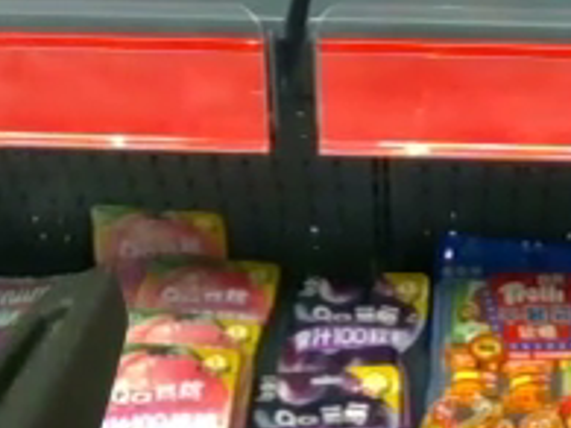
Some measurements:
1. Which of these is closer to the viewer: pixel (226, 306) or pixel (244, 139)?
pixel (244, 139)
2. How far off is pixel (472, 227) from whoever took this picture?
31.4 inches
3. How far away does pixel (33, 192) sit from the point where this was shot?
33.8 inches
4. Give the depth of pixel (197, 350) relative to the camera.
28.4 inches
5. Checking: how far is pixel (130, 95) from my camera right now?
14.7 inches
6. Pixel (177, 426) — depth?
27.1 inches
